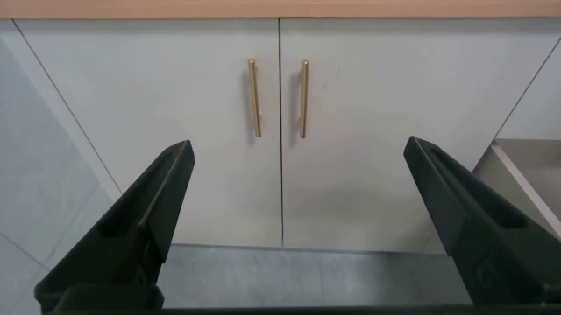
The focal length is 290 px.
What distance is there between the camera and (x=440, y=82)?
445 millimetres

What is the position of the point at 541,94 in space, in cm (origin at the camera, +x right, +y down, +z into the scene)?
(43.2, -10.7, 45.8)

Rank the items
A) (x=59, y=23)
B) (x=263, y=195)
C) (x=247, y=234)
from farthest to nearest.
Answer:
(x=247, y=234) → (x=263, y=195) → (x=59, y=23)

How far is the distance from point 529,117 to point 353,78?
33.0cm

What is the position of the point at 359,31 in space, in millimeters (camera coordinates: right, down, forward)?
(113, -179, 393)

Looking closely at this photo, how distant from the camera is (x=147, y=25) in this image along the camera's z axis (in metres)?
0.397

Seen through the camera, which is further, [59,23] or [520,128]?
[520,128]

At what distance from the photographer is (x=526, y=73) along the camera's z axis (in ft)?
1.417

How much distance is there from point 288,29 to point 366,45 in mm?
115

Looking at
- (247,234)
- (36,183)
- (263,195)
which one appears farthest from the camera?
(247,234)

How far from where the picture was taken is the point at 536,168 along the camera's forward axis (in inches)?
22.92

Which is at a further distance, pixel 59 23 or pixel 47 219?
pixel 47 219

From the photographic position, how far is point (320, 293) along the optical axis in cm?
88.4

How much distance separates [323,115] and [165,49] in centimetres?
27.3

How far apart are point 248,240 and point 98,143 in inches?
18.19

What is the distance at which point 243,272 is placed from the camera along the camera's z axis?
3.066 ft

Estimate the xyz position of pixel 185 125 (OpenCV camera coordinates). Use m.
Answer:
(-0.172, -0.065, 0.526)

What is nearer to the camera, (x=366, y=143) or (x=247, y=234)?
(x=366, y=143)

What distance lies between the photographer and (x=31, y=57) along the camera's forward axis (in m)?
0.439

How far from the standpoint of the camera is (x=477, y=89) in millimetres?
453

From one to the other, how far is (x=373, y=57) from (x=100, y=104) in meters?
0.464

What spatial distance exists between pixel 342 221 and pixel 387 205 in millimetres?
126

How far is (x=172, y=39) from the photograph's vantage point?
1.346 ft
